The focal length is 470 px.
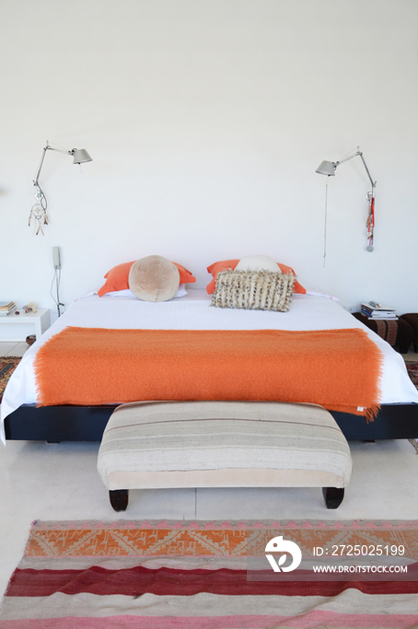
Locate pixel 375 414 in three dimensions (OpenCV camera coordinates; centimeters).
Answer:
(78, 47, 219)

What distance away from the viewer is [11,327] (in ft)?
13.2

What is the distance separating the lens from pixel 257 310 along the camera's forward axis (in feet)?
9.98

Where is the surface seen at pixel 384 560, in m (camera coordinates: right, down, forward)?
(0.60, 0.84, 1.60)

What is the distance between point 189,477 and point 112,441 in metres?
0.32

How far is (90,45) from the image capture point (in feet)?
12.0

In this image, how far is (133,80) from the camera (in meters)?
3.70

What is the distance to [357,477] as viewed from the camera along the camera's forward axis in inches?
82.3

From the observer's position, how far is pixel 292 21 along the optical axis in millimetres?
3644

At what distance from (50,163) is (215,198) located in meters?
1.38

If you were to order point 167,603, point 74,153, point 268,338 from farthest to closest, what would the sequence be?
point 74,153
point 268,338
point 167,603

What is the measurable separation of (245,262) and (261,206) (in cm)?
67

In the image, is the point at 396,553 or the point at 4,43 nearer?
the point at 396,553

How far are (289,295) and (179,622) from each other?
2.12 meters

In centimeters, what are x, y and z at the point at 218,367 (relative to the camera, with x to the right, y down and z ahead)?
(4, 24, 214)

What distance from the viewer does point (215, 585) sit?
1470 millimetres

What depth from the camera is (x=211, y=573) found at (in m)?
1.52

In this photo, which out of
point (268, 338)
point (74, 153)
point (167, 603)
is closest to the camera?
point (167, 603)

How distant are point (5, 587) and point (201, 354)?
1.15m

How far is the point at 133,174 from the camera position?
3811 mm

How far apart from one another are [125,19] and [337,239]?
2.43 metres

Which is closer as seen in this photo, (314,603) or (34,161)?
(314,603)

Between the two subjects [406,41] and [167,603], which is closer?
[167,603]
